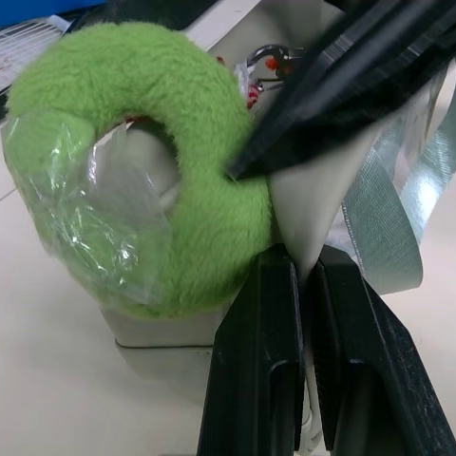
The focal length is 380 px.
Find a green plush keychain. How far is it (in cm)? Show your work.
Pixel: (110, 73)
Edges: (97, 26), (175, 316)
Size in pixels = √((175 - 97)² + (316 - 26)²) = 300 px
Real size ≈ 7.7 cm
Distance = focal length · real size / size in pixels = 380 · 7.7 / 300 = 9.8 cm
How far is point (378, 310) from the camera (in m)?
0.068
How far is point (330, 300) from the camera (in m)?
0.070
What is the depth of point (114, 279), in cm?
8.7
